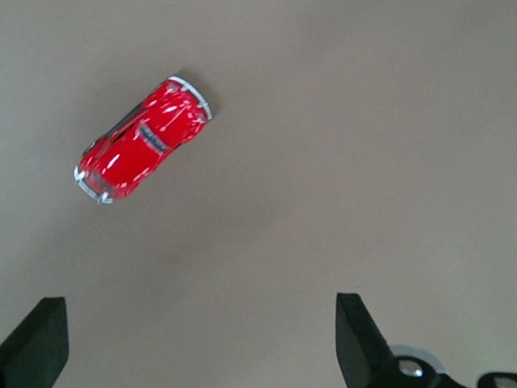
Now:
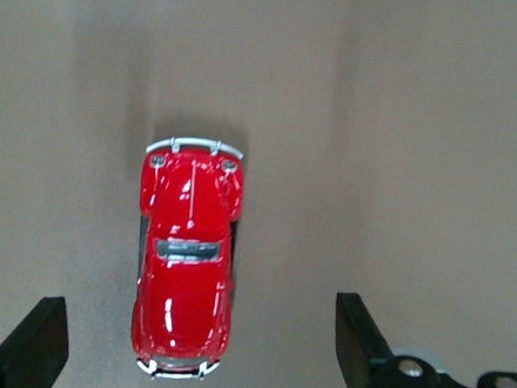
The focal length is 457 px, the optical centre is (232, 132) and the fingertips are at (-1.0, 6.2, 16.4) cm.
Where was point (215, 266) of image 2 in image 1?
[156, 157]
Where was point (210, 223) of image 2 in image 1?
[172, 137]
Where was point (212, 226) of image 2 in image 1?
[171, 138]
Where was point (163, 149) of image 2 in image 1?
[178, 84]
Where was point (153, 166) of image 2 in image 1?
[167, 89]
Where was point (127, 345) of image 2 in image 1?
[78, 154]
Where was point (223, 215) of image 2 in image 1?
[180, 138]
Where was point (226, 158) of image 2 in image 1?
[202, 113]
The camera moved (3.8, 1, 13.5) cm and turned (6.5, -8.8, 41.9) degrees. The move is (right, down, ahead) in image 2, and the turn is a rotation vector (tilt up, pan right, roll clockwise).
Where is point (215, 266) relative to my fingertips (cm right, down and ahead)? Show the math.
Same point in image 1: (156, 157)
Lens distortion: small
Corrected for the turn = (156, 157) rotated by (-6.5, 8.8, -41.9) degrees = (275, 225)
Shift in x = 275 - 215 = 60 px
Pixels from centre = 275 - 232 = 43 px
Depth = (focal length × move right - pixels from centre × move ahead) / shift = (457 × 3.8 - 43 × 13.5) / 60 = (1736.6 - 580.5) / 60 = 1156.1 / 60 = 19.3 cm
Right of the camera = (x - centre x) × depth / focal length = (215 - 232) × 19.3 / 457 = -0.7 cm
Down from the camera = (y - centre y) × depth / focal length = (266 - 132) × 19.3 / 457 = 5.7 cm
From the fingertips = (right, down, depth) - fingertips = (-0.7, 5.7, 19.3) - (-1.0, 6.2, 16.4) = (0.3, -0.5, 2.9) cm
Would the fingertips close on that exact spot? no
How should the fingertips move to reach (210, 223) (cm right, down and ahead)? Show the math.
Same point in image 1: (172, 137)
Lens distortion: small
Corrected for the turn = (172, 137) rotated by (-6.5, 8.8, -41.9) degrees = (273, 199)
Shift in x = 273 - 210 = 63 px
Pixels from centre = 273 - 232 = 41 px
Depth = (focal length × move right - pixels from centre × move ahead) / shift = (457 × 3.8 - 41 × 13.5) / 63 = (1736.6 - 553.5) / 63 = 1183.1 / 63 = 18.8 cm
Right of the camera = (x - centre x) × depth / focal length = (210 - 232) × 18.8 / 457 = -0.9 cm
Down from the camera = (y - centre y) × depth / focal length = (223 - 132) × 18.8 / 457 = 3.7 cm
From the fingertips = (right, down, depth) - fingertips = (-0.9, 3.7, 18.8) - (-1.0, 6.2, 16.4) = (0.1, -2.5, 2.4) cm
Would the fingertips close on that exact spot? no
